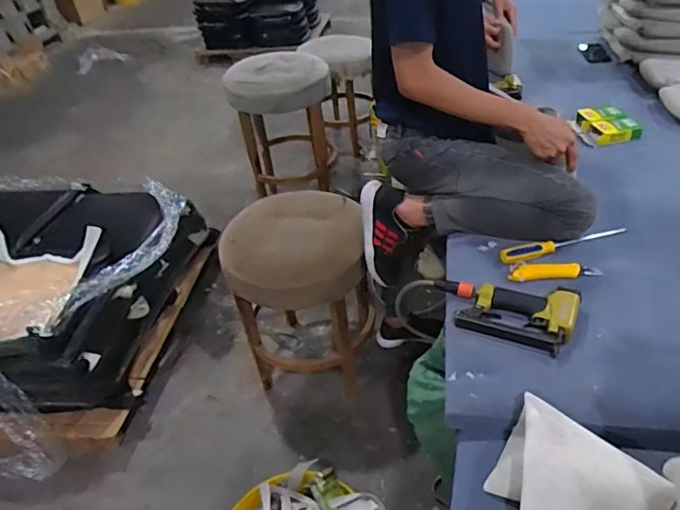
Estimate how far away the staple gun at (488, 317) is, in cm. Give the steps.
Edge pixels: (434, 284), (577, 319)
Physical span across the line of sight ≈ 26.7 cm
Span in the image = √((577 − 434)² + (319 − 284)²) = 147 px
Focal length ≈ 510 px
Depth = focal length × physical span / span in the image = 510 × 26.7 / 147 = 92.6 cm
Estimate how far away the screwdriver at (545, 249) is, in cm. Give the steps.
Edge pixels: (499, 258), (627, 229)
Physical span across the line of sight ≈ 27.4 cm
Span in the image = √((627 − 499)² + (258 − 229)²) = 131 px
Depth = focal length × physical span / span in the image = 510 × 27.4 / 131 = 106.7 cm
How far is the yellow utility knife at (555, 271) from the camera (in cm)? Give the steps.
Edge pixels: (507, 276), (600, 271)
Physical span across the line of sight ≈ 18.3 cm
Span in the image = √((600 − 507)² + (276 − 271)²) = 93 px
Depth = focal length × physical span / span in the image = 510 × 18.3 / 93 = 100.4 cm
